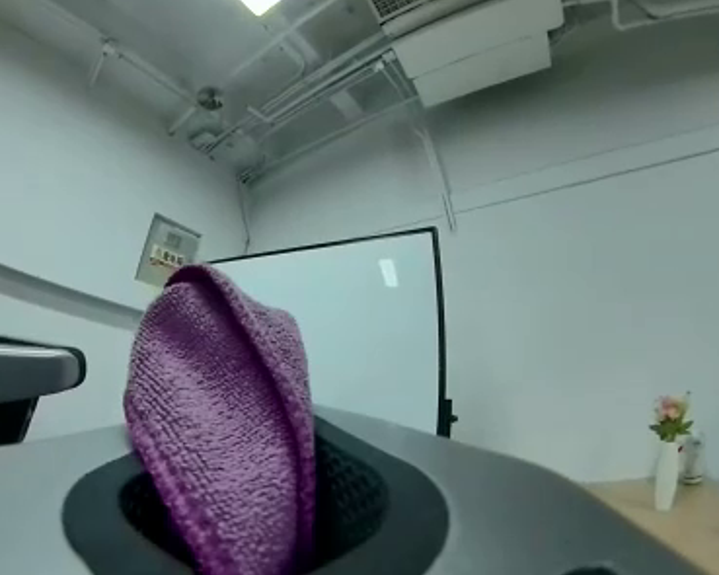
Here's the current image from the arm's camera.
(1) Could you estimate how far the purple cloth seen at column 221, row 398 is from the camera?
a. 0.19 m
b. 0.34 m
c. 0.11 m
d. 0.06 m
Solution: d. 0.06 m
(2) More than 0.9 m between the camera and the point at column 236, row 51?
a. Yes
b. No
Solution: a. Yes
(3) For this image, determine the depth of the point at column 338, row 18.
a. 3.11 m
b. 5.98 m
c. 1.61 m
d. 11.53 m
Solution: c. 1.61 m
(4) Verify: the point at column 451, row 386 has smaller depth from the camera than the point at column 458, row 172.
a. Yes
b. No
Solution: a. Yes
(5) Give an estimate of the distance between the purple cloth seen at column 221, row 398 and the point at column 458, row 172.
a. 0.73 m
b. 3.33 m
c. 2.01 m
d. 1.21 m
Solution: c. 2.01 m
(6) How far does the camera sit from the point at column 527, row 178?
a. 6.51 m
b. 3.22 m
c. 1.59 m
d. 13.19 m
Solution: c. 1.59 m
(7) At what distance from the camera does the point at column 273, row 106 appear?
a. 1.93 m
b. 3.87 m
Solution: a. 1.93 m
(8) Give an estimate of the distance between the point at column 451, row 386 and the point at column 527, row 178.
a. 0.64 m
b. 0.35 m
c. 0.19 m
d. 1.18 m
Solution: d. 1.18 m
